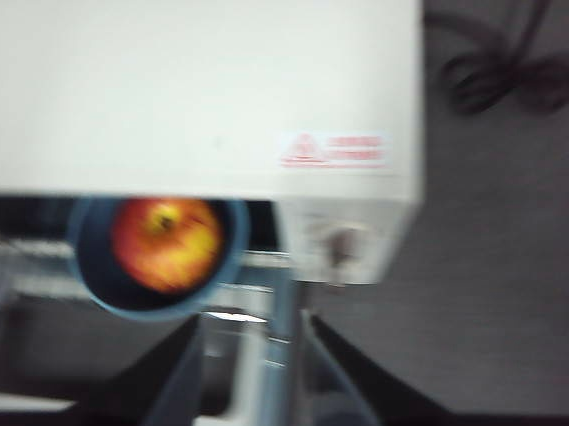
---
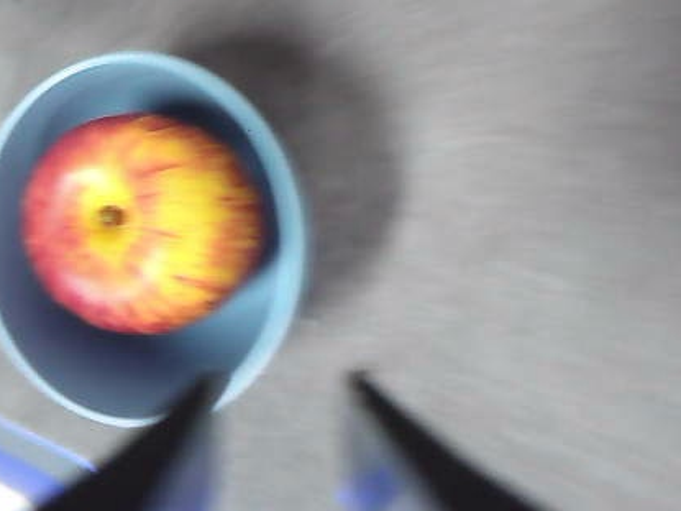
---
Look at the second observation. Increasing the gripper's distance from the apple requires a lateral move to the right.
